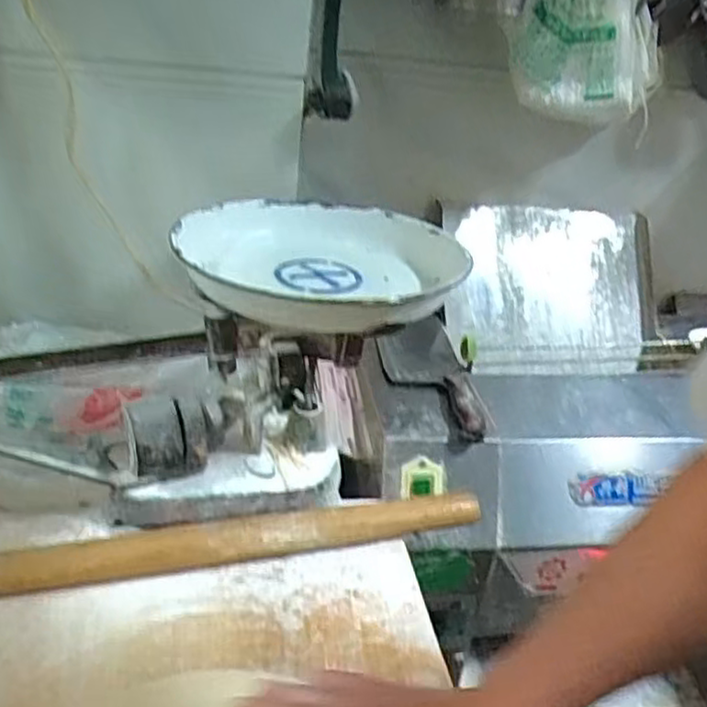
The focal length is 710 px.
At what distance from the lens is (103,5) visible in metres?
0.712

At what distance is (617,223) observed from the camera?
110.7 centimetres

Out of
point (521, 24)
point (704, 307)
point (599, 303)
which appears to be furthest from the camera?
point (704, 307)

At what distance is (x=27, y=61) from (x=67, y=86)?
39mm

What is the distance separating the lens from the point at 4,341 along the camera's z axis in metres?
0.669

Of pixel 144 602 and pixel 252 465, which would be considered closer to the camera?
pixel 144 602

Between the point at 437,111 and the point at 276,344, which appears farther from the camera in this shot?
the point at 437,111

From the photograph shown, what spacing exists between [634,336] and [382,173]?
44.8 centimetres

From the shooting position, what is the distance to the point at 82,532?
66.1 centimetres

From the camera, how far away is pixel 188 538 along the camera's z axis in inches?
24.35

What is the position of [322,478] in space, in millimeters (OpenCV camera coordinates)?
(-30, 123, 697)

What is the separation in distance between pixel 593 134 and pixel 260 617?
80.3 centimetres

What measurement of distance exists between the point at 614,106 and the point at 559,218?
0.225m

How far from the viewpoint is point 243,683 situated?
1.697ft

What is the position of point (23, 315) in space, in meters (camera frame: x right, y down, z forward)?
(-0.350, -0.040, 0.751)

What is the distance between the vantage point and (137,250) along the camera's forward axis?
2.421 feet

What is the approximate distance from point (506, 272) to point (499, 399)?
28.6 centimetres

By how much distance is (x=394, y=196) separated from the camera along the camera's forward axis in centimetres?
104.8

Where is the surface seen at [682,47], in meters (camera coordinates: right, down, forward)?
(0.414, -0.385, 0.892)

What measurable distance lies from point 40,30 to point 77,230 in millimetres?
185

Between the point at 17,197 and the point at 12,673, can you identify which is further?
the point at 17,197

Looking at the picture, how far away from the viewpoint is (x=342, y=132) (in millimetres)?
822

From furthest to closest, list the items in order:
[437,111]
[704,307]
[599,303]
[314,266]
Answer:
1. [704,307]
2. [599,303]
3. [437,111]
4. [314,266]
